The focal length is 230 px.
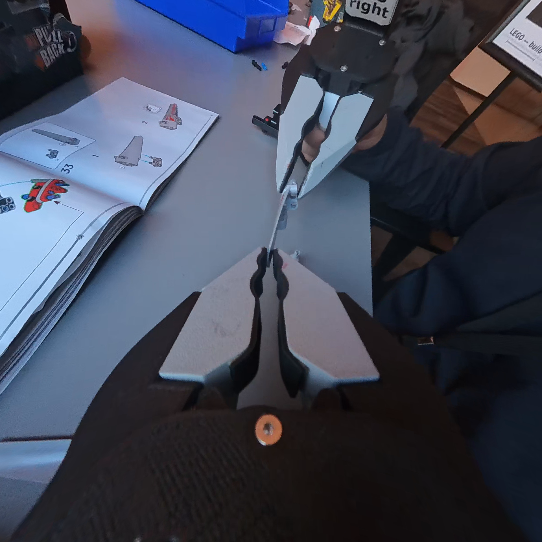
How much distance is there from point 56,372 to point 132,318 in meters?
0.04

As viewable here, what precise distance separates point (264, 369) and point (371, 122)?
20.9 centimetres

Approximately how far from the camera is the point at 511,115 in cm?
391.8

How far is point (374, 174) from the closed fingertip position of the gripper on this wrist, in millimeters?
248

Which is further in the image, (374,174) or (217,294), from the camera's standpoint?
(374,174)

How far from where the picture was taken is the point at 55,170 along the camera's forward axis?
0.19 metres

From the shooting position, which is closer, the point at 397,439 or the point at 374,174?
the point at 397,439

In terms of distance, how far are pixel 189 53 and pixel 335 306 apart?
502 mm

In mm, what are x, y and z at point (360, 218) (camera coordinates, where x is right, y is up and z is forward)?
(110, 64, 278)

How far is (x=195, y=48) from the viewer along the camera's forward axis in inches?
15.45

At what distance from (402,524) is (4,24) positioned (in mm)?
375

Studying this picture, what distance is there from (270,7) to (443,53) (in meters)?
0.81

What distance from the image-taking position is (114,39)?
0.33 meters

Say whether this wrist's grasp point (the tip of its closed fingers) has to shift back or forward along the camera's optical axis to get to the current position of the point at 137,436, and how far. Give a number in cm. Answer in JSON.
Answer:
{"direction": "back", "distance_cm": 10.4}

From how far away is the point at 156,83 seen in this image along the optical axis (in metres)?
0.30

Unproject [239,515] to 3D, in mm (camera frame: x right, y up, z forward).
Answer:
(-5, -42, 39)

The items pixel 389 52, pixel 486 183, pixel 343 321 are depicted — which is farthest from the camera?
pixel 486 183

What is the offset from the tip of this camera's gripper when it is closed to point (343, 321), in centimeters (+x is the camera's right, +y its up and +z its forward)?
(2.6, -3.3, -7.0)

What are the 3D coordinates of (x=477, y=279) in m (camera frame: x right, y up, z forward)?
(0.211, -0.008, 0.232)

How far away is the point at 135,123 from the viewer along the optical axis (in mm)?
251

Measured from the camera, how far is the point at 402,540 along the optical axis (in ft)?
0.12

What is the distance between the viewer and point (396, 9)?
6.94 inches

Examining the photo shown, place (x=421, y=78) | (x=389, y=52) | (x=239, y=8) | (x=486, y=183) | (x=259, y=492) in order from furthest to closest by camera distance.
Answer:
(x=421, y=78) > (x=239, y=8) > (x=486, y=183) > (x=389, y=52) > (x=259, y=492)

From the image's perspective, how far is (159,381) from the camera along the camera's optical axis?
0.06m

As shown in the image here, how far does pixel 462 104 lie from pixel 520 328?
218.13 inches

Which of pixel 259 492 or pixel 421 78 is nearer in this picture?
pixel 259 492

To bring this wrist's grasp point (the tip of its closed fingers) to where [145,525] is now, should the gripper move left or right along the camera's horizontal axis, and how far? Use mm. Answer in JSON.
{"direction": "left", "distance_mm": 21}
